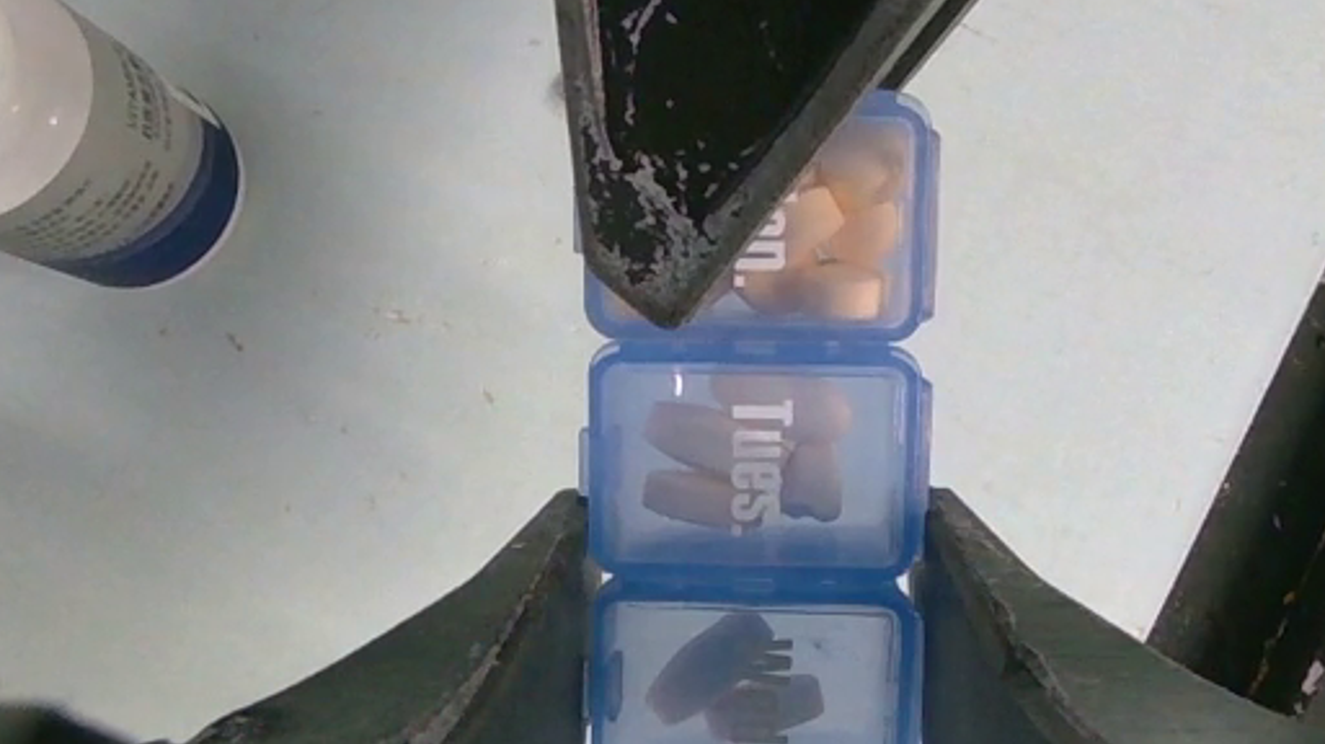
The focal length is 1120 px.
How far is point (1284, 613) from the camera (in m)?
0.25
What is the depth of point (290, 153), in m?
0.27
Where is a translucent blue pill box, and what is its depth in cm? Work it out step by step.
Pixel: (750, 448)
Endpoints: (582, 462), (925, 467)
Span in the image = √((925 − 582)² + (467 − 462)²) = 343 px
Real span ≈ 3.9 cm
Distance from the camera = focal length × real span ÷ span in the image = 1120 × 3.9 ÷ 343 = 12.7 cm
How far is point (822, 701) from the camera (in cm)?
12.4
